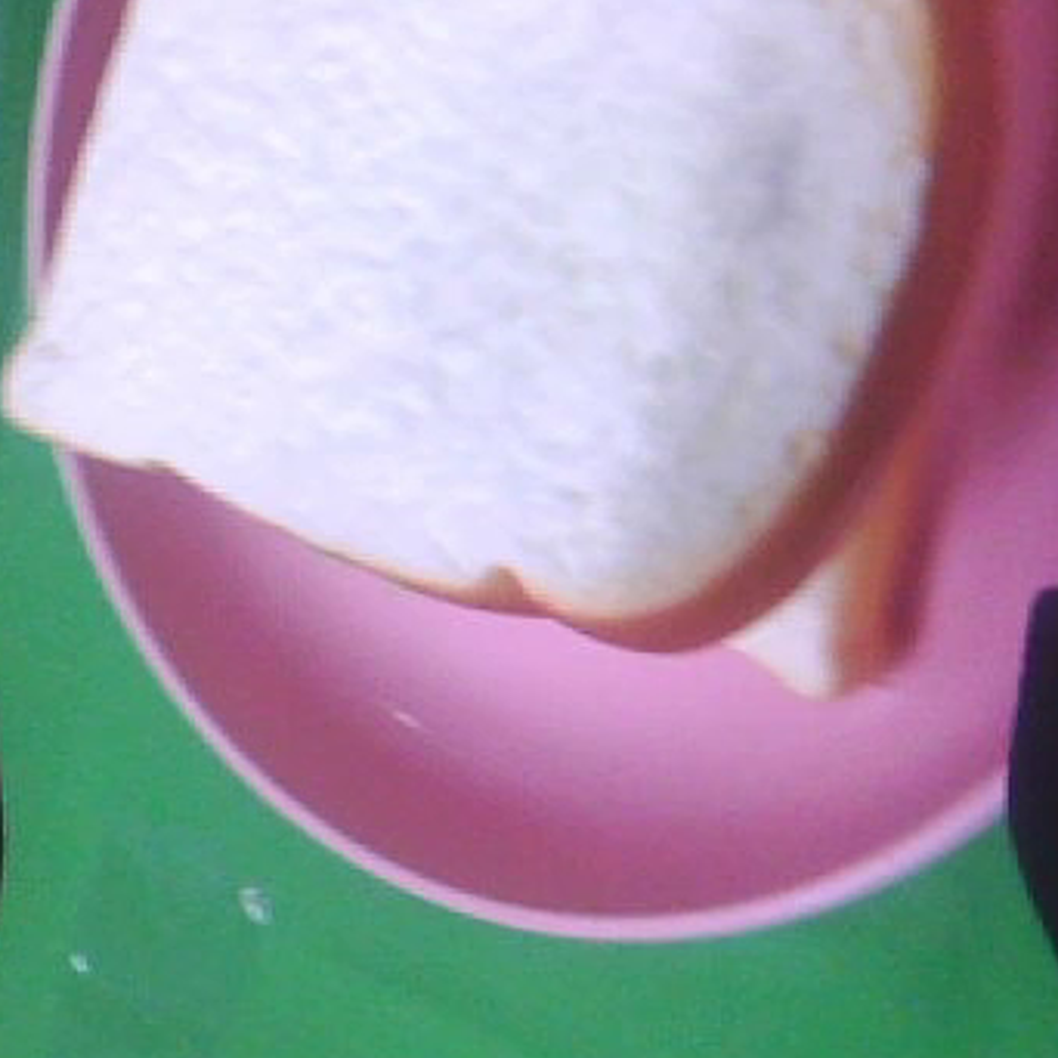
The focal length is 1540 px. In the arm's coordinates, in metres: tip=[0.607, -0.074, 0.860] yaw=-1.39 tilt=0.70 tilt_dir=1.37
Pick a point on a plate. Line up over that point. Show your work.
Plate: pixel (546, 781)
Where the gripper would land: (977, 481)
Error right in the picture ≈ -0.061 m
Error up in the picture ≈ -0.055 m
Picture right, in the arm's axes = (cos(yaw), sin(yaw)) = (cos(-1.39), sin(-1.39)) = (0.180, -0.984)
Picture up, in the arm's axes = (-sin(yaw), cos(yaw)) = (0.984, 0.180)
Move = error right × picture right + error up × picture up = -0.061 × (0.180, -0.984) + (-0.055) × (0.984, 0.180) = (-0.065, 0.050) m
Target = tip + move = (0.607, -0.074) + (-0.065, 0.050) = (0.542, -0.024) m
Distance to move = √((-0.065)² + 0.050²) = 0.082 m
Lined up to begin with (within 0.02 m)? 0.082 ≥ 0.02, so no
